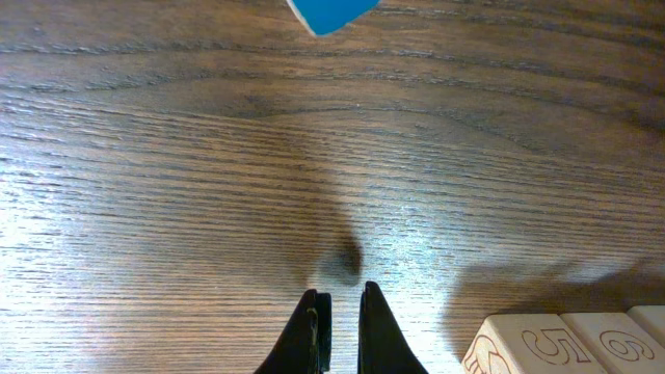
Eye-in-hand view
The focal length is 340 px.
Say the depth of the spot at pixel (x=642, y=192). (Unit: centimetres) About 10.1 cm
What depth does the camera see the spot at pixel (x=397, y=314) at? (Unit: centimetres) About 11.2 cm
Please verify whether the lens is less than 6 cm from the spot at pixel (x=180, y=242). No
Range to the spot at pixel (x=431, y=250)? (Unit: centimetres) About 10.0 cm
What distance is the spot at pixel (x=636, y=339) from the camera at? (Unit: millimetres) About 119 mm
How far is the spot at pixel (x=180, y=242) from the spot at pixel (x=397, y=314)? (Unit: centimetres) About 7.2 cm
